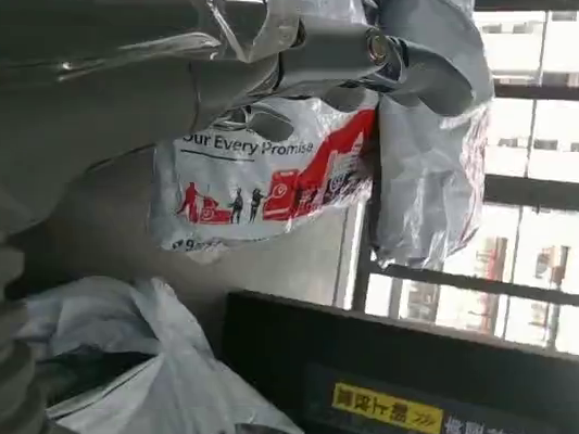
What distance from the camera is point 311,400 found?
38.2 centimetres

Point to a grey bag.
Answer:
(96,381)

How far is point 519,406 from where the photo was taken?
0.327m

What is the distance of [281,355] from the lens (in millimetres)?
394

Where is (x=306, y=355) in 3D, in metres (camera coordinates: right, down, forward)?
(0.015, 0.113, 0.387)

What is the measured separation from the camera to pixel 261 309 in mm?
404

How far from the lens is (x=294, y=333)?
0.392 meters

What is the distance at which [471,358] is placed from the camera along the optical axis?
0.343m

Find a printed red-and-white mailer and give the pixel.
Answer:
(268, 174)

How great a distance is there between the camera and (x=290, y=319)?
1.292 feet

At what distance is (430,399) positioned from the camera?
1.155ft
